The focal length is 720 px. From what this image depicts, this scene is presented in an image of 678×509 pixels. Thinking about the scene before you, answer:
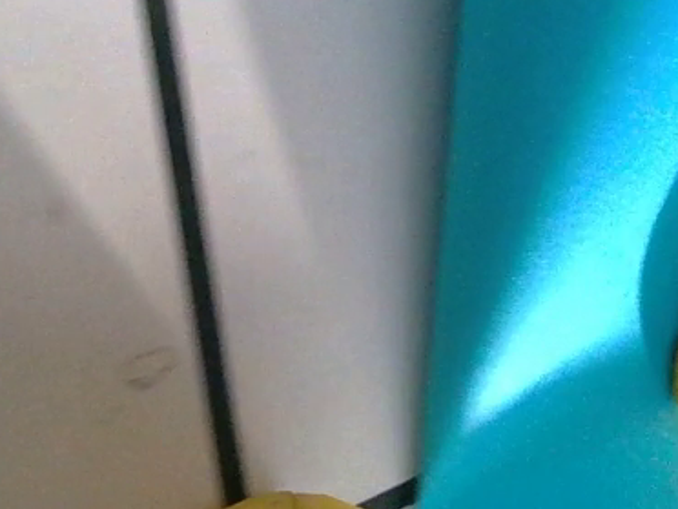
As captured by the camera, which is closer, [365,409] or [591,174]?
[365,409]

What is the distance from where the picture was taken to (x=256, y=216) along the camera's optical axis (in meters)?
0.090

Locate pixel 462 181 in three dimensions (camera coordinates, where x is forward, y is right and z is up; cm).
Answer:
(11.1, 1.8, 1.1)

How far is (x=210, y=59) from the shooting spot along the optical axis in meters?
0.085

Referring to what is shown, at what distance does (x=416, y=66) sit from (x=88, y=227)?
53 millimetres

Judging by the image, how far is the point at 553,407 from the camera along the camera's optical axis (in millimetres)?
127

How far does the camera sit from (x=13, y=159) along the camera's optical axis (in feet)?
0.235

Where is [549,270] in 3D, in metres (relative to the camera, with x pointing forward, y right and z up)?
(0.123, 0.035, -0.003)

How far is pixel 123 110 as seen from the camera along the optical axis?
7.9 cm

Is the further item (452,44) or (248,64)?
(452,44)

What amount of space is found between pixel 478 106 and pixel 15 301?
2.87 inches

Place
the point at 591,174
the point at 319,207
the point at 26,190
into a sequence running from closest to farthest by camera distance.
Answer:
the point at 26,190 < the point at 319,207 < the point at 591,174

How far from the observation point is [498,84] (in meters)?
0.114

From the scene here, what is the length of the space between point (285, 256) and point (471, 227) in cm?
3.4

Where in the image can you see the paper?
[589, 192]

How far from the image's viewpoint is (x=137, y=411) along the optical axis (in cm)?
8.1

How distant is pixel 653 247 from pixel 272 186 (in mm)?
84

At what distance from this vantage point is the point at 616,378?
13.8 cm
